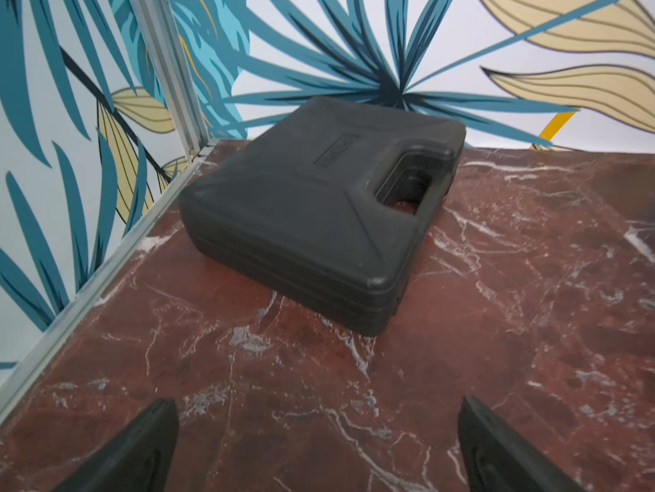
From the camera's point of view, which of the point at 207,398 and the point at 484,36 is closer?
the point at 207,398

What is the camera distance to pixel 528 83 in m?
0.375

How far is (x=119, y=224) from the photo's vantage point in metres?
0.353

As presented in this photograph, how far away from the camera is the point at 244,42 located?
0.382 m

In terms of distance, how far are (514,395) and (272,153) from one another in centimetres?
24.9

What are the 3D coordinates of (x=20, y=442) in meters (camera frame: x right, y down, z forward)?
(-0.190, 0.113, 0.171)

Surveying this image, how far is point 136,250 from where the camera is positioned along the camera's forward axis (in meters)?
0.279

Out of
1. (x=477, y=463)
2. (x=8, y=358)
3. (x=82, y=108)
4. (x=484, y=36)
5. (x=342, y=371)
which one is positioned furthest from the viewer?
(x=484, y=36)

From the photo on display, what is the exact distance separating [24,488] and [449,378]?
258mm

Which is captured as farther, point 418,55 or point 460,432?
point 418,55

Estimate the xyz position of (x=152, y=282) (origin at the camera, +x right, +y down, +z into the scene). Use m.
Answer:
(-0.156, 0.030, 0.252)

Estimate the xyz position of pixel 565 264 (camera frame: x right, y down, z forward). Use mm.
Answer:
(203, 14, 260)

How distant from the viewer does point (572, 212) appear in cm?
30.6

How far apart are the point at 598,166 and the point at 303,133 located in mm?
354

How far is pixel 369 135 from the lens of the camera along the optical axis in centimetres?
28.4

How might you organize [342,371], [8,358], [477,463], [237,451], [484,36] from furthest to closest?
[484,36] → [8,358] → [342,371] → [237,451] → [477,463]

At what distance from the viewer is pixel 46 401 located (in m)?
0.187

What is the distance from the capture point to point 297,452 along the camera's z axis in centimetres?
16.9

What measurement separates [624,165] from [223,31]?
1.700ft

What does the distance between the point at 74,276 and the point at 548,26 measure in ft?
1.914

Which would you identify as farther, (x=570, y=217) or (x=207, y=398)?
(x=570, y=217)

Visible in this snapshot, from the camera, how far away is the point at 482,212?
0.309 meters

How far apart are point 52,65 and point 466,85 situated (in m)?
0.457
